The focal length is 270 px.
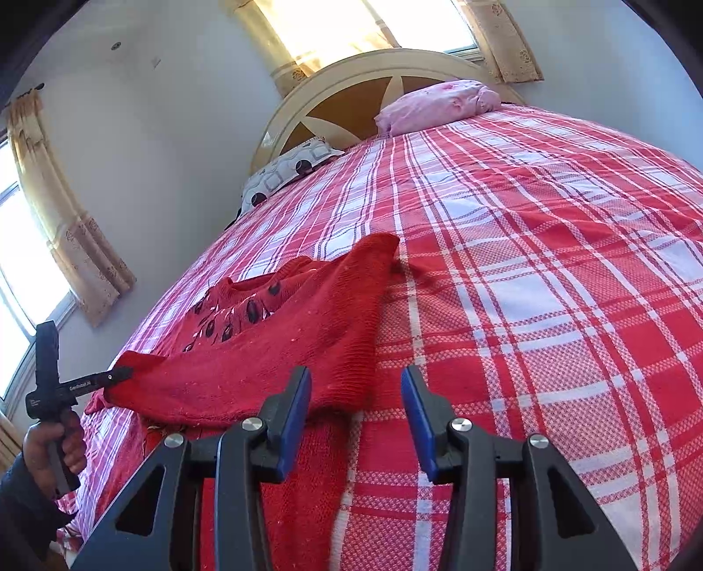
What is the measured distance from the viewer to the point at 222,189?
1796 millimetres

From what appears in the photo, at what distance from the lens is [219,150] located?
158.6 cm

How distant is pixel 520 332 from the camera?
14.3 cm

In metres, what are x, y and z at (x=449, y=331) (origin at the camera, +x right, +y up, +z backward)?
(0.062, -0.019, -0.172)

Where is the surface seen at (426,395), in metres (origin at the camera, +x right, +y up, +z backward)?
(0.026, -0.034, -0.093)

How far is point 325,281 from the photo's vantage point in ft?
0.784

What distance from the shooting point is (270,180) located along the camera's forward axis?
121.8 centimetres

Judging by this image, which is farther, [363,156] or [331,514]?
[363,156]

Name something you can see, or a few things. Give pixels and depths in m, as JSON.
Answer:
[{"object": "pink crumpled pillow", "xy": [435, 108], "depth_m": 0.877}, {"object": "cream arched wooden headboard", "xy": [352, 84], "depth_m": 1.195}, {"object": "sweater", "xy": [286, 343], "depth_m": 0.215}]

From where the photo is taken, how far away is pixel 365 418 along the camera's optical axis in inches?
5.83

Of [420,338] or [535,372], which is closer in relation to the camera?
[535,372]

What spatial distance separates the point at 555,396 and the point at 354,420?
0.113 meters

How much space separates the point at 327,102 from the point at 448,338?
5.520ft

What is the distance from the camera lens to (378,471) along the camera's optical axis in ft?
0.385

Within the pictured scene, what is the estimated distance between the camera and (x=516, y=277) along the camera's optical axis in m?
0.179

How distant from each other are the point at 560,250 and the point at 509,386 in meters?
0.135

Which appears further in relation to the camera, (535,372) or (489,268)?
(489,268)

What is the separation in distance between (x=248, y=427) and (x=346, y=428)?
8.4 cm
